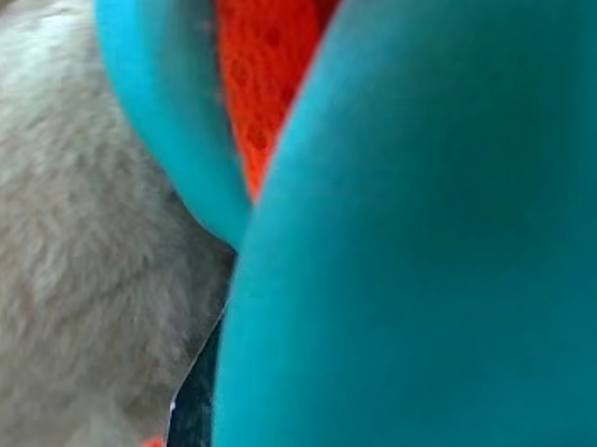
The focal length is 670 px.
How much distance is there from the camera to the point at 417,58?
4.2 centimetres

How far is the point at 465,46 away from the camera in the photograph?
41 mm

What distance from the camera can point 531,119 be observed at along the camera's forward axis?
0.043 m

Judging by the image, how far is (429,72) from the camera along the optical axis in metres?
0.042

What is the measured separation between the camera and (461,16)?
4.1 centimetres
